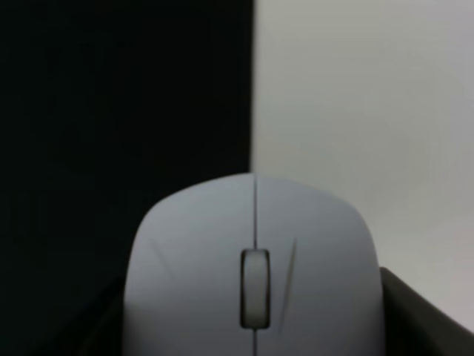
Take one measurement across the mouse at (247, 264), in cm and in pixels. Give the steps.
Real size: about 5.7 cm
Edge pixels: (129, 264), (378, 264)
Size in pixels = 378 - 129 = 249 px
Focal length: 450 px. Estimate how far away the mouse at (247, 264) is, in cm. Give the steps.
Depth = focal length * real size / size in pixels = 450 * 5.7 / 249 = 10.3 cm
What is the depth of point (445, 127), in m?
0.22
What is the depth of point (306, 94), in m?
0.22
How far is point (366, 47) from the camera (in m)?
0.22
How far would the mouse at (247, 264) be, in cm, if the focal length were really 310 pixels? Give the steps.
Depth = focal length * real size / size in pixels = 310 * 5.7 / 249 = 7.1 cm
